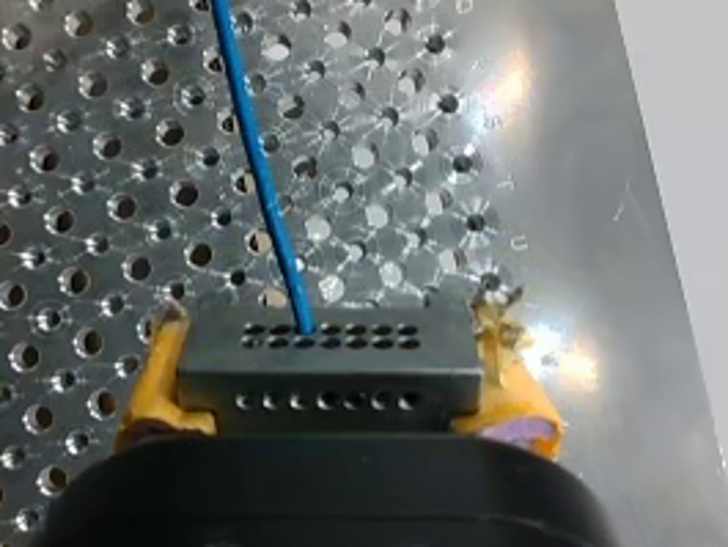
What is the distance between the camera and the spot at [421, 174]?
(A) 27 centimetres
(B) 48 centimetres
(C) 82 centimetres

A

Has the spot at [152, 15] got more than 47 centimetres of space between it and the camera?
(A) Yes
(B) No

B

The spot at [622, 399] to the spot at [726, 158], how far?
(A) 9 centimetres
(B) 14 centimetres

A

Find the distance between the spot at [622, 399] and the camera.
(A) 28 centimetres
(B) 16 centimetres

A

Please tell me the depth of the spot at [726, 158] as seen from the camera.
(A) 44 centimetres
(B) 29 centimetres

B

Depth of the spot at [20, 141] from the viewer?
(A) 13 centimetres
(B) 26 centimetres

B

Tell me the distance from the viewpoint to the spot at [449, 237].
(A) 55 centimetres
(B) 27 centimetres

B

